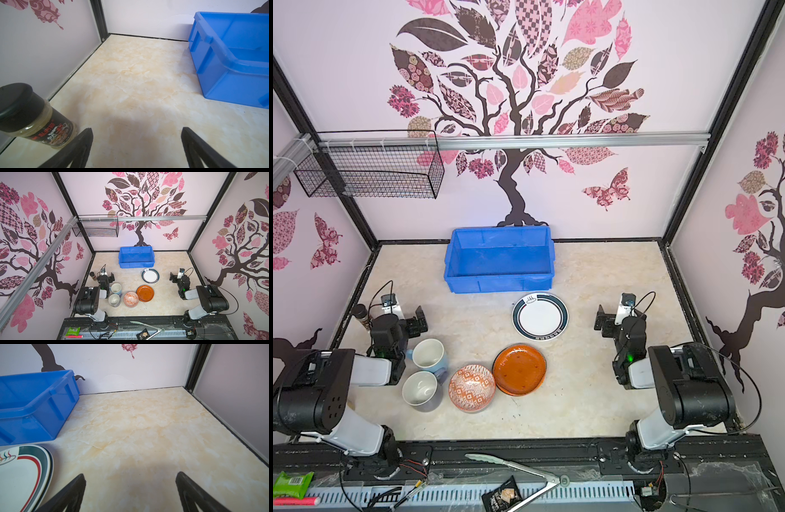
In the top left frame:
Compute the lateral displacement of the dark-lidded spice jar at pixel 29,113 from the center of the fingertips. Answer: left 0.103 meters
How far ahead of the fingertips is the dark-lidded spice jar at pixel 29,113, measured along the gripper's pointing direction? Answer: 0.009 meters
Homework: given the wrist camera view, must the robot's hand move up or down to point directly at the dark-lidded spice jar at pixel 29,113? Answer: up
